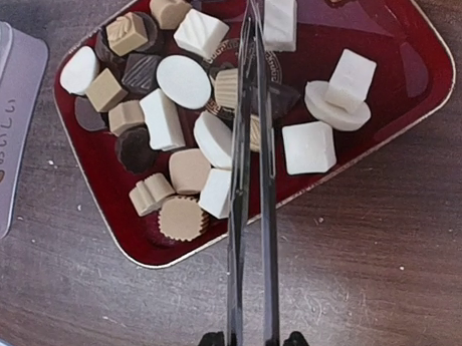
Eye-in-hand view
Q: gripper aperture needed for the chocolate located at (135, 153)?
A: 2.1 centimetres.
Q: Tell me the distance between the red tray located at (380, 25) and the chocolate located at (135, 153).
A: 17.6 centimetres.
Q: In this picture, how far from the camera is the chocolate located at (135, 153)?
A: 20.2 centimetres.
